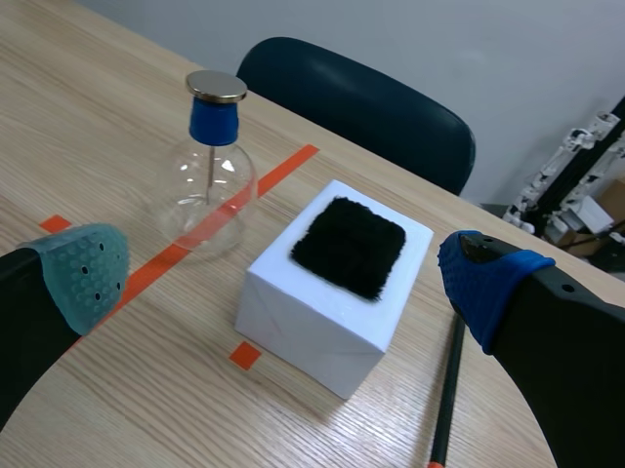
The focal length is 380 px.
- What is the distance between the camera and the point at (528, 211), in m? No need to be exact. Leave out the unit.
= 1.75
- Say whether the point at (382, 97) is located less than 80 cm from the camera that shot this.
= yes
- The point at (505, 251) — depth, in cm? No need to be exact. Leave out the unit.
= 9
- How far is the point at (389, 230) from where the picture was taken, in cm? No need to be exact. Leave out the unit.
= 33
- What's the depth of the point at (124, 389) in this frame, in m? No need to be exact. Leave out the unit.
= 0.27
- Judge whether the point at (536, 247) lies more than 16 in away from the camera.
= yes
